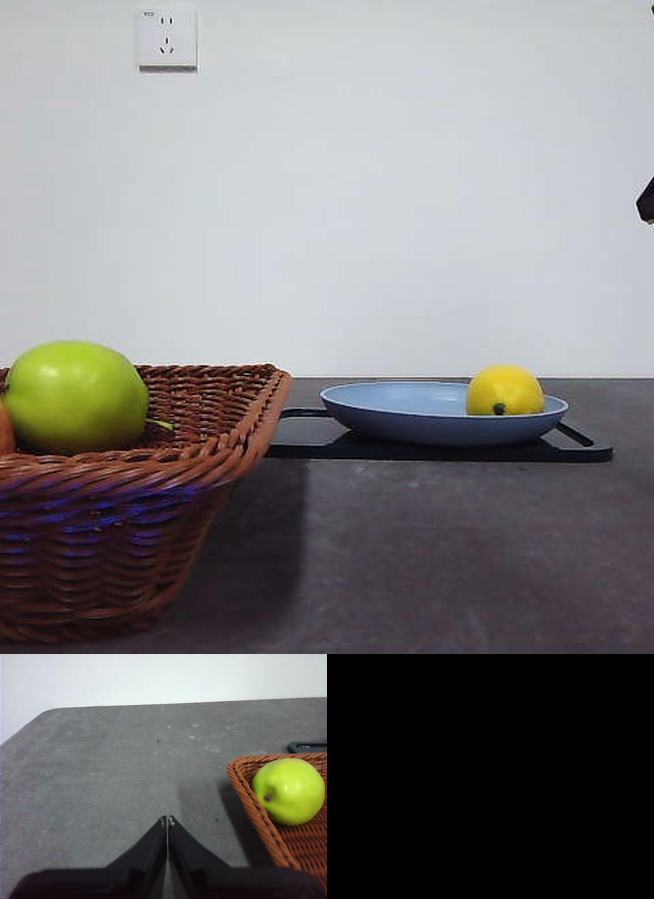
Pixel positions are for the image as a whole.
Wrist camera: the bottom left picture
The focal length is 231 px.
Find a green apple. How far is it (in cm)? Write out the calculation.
Position in the image: (289, 789)
Edge pixels: (270, 761), (312, 817)
Apparent size = √((312 - 270)² + (817 - 761)²) = 70 px
Actual size ≈ 7.1 cm
Distance from the camera = focal length × actual size / apparent size = 231 × 7.1 / 70 = 23.4 cm
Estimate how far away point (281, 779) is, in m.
0.24
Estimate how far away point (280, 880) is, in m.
0.05
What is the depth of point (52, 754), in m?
0.46
